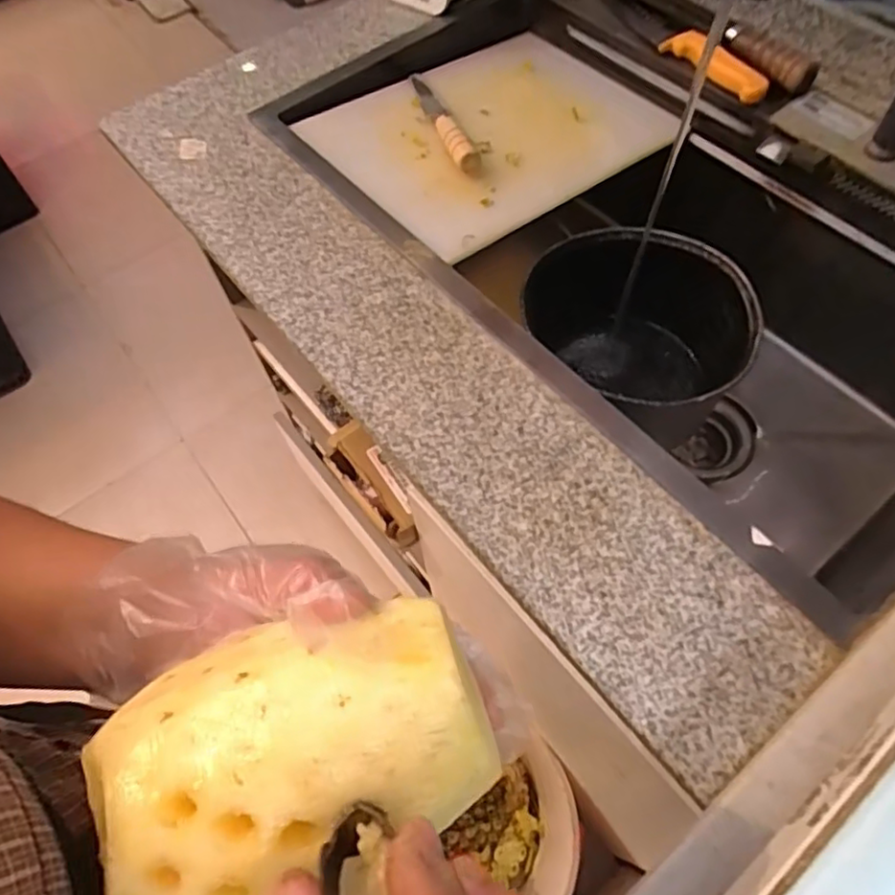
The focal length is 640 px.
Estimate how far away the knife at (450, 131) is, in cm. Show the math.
Edges: (412, 75), (477, 174)
Actual span parallel to the image plane ≈ 12.9 cm
Span in pixels = √((477 - 412)² + (174 - 75)²) = 118 px
Distance = focal length · actual span / span in pixels = 640 · 12.9 / 118 = 70.0 cm
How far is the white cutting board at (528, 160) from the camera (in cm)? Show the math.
Edges: (291, 128), (676, 118)
Actual span parallel to the image plane ≈ 42.6 cm
Span in pixels = √((676 - 291)² + (128 - 118)²) = 385 px
Distance = focal length · actual span / span in pixels = 640 · 42.6 / 385 = 70.8 cm
